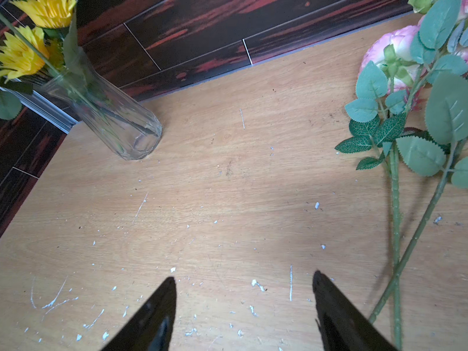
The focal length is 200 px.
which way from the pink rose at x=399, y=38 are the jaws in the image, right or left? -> Left.
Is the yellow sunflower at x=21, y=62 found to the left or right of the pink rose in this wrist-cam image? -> Left.
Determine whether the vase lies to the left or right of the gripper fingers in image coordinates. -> Left.
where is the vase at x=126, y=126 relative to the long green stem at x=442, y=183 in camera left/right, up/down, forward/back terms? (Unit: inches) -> 16.1in left, then 3.7in up, then 7.4in forward.
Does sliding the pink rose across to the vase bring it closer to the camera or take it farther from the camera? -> Farther.
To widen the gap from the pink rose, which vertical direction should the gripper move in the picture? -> Down.
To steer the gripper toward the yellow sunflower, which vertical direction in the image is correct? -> Up.
